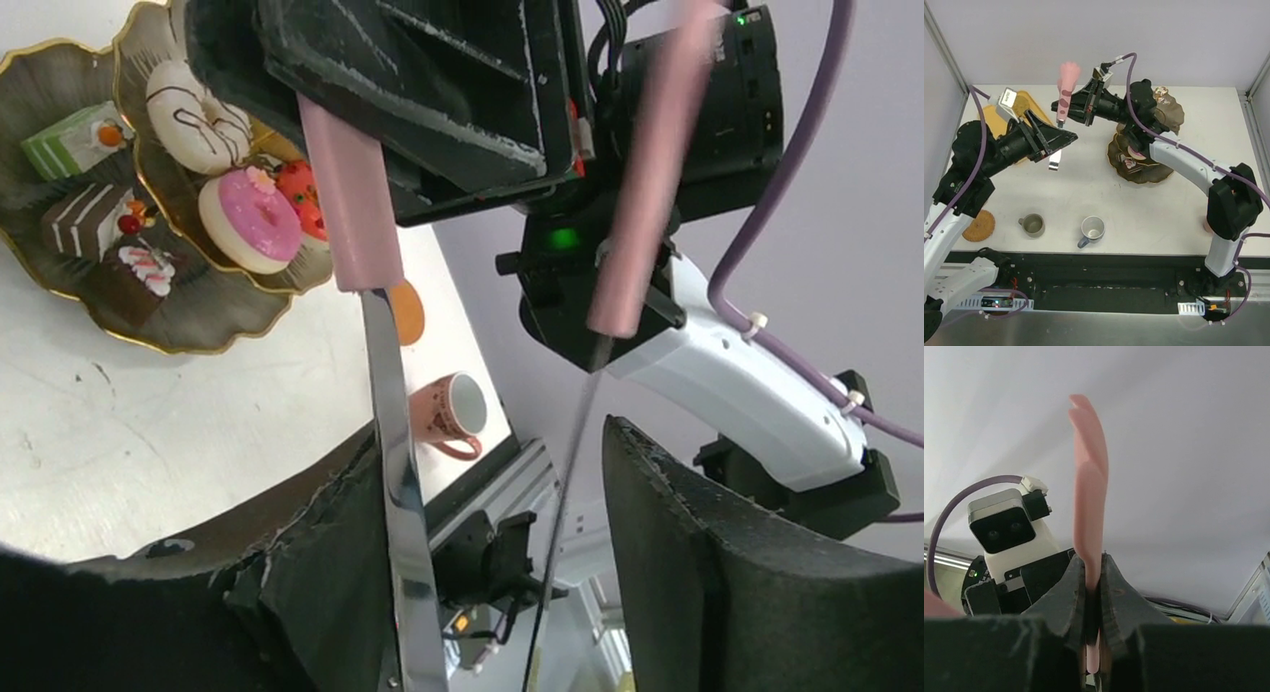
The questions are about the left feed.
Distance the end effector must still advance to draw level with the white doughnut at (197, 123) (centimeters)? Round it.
25 cm.
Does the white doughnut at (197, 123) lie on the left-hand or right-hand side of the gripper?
Left.
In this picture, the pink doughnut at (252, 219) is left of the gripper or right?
Left.
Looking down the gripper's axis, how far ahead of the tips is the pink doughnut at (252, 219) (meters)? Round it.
0.22 m.
